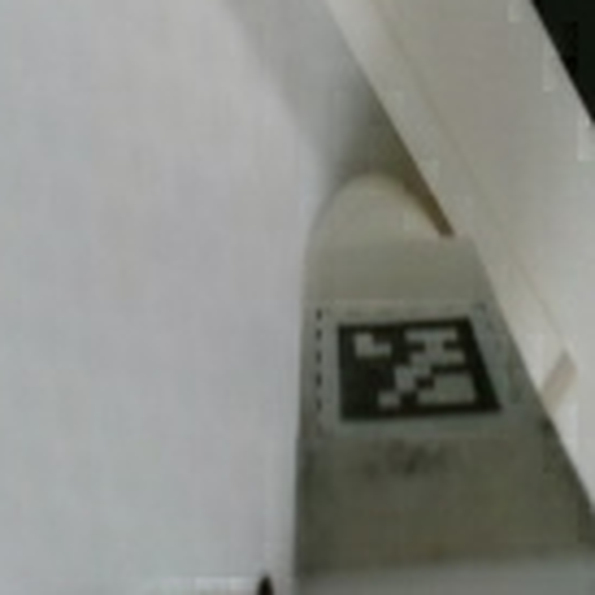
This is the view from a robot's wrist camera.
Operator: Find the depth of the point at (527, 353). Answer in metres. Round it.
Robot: Somewhere near 0.13 m.
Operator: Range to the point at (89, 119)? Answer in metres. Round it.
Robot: 0.16 m.
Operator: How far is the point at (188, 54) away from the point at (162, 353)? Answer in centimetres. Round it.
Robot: That's roughly 4 cm.
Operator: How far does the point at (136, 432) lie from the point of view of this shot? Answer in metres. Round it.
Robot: That's 0.17 m.
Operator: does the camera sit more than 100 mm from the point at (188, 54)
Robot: Yes.
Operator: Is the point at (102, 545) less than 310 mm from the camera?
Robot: Yes.
